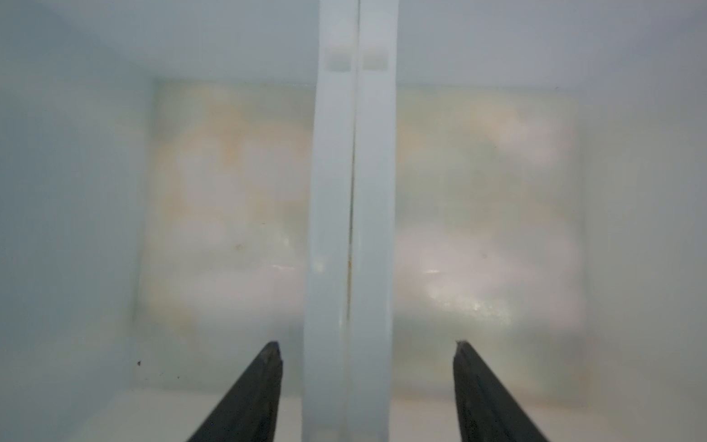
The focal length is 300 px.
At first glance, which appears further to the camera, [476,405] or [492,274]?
[492,274]

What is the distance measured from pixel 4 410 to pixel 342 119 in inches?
5.45

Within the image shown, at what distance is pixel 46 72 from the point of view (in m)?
0.105

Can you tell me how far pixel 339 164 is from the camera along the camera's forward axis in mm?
75

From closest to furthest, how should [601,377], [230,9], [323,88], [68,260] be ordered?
[323,88] < [230,9] < [68,260] < [601,377]

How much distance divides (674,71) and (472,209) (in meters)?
0.087

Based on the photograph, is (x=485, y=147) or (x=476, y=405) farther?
(x=485, y=147)

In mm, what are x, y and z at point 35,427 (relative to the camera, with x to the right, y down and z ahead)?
(-110, 66, 119)

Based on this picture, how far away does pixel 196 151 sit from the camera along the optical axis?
0.159m

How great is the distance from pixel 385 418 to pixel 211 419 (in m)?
0.038

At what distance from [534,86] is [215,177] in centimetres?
17.0

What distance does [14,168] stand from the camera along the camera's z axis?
102 millimetres

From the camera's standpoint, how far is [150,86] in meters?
0.155

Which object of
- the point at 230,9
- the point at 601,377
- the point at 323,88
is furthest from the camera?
the point at 601,377

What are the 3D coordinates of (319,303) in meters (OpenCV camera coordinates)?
(-0.008, 0.018, 0.076)

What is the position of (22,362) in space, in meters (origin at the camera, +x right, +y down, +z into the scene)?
(-0.109, 0.043, 0.112)

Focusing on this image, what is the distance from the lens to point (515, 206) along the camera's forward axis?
15.1 centimetres

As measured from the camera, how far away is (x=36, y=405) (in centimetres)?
11.8

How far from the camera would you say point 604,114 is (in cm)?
13.3

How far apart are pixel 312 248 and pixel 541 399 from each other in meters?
0.146

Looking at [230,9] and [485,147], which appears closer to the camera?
[230,9]

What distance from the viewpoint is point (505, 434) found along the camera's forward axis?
2.60 inches

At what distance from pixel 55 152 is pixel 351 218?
0.120 metres
